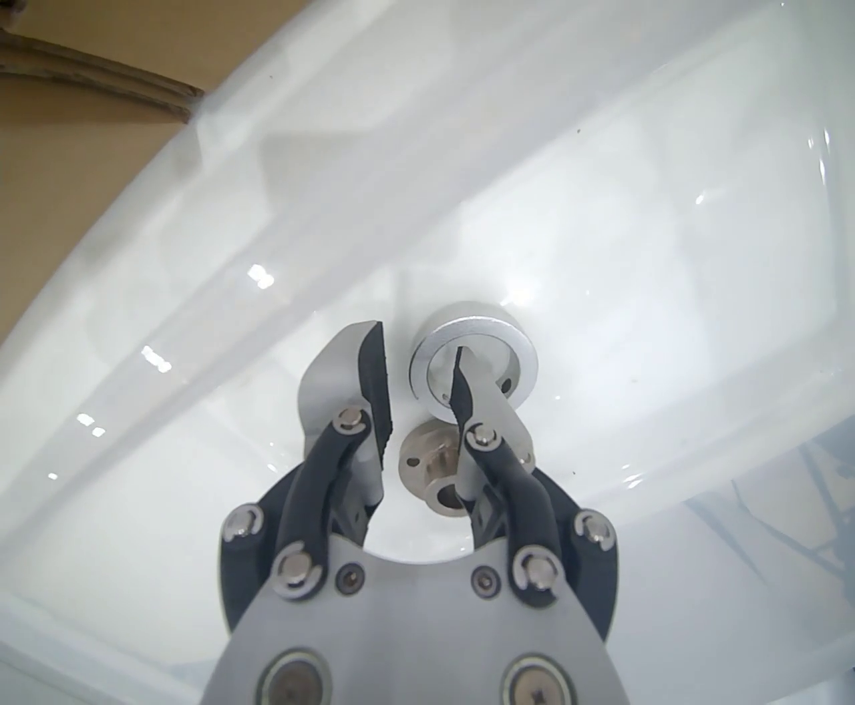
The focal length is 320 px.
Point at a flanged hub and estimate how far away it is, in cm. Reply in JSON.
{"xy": [427, 467], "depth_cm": 14.5}
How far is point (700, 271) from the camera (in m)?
0.120
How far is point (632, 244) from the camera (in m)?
0.116
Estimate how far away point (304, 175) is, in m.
0.107
